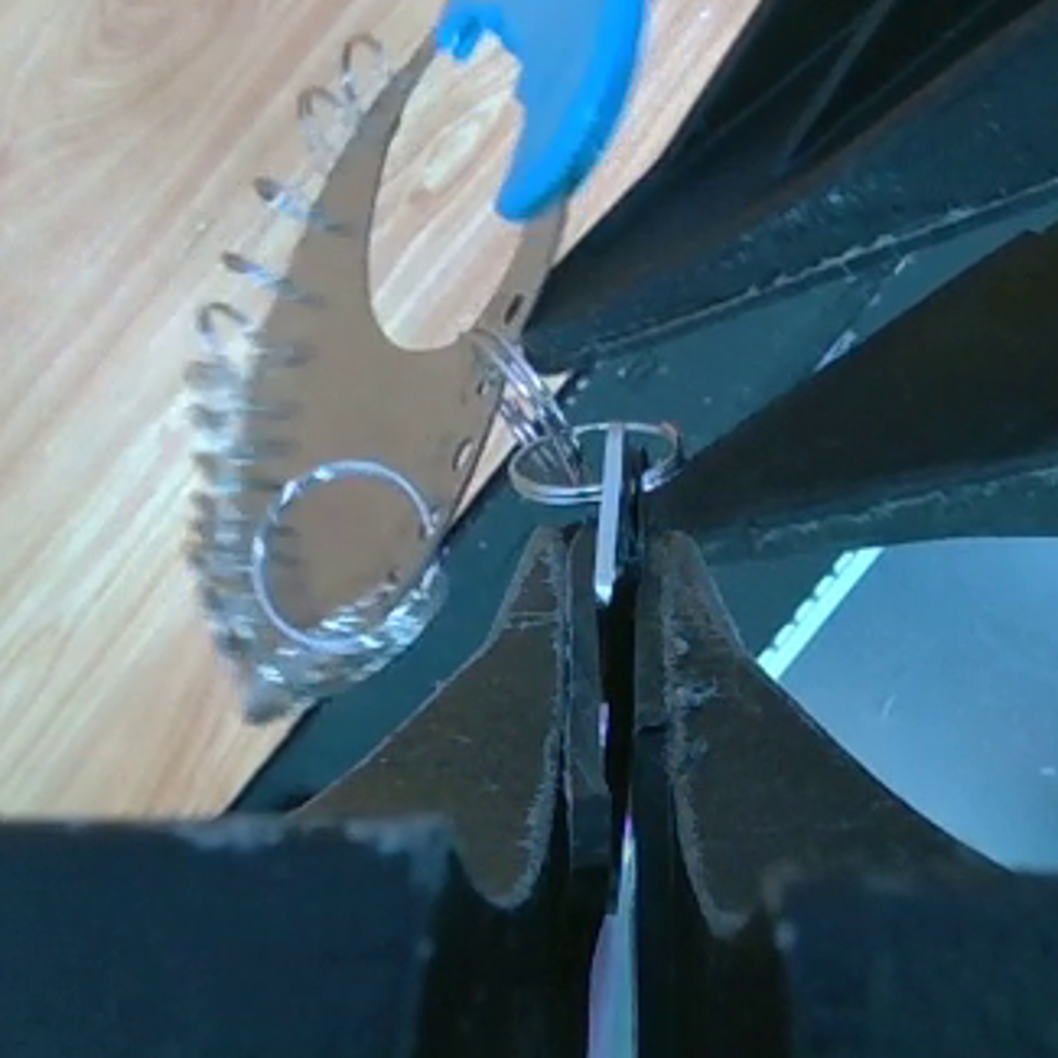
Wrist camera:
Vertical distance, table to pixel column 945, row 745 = 0 millimetres
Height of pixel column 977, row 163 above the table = 302 millimetres
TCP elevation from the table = 289 millimetres
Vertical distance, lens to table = 421 millimetres
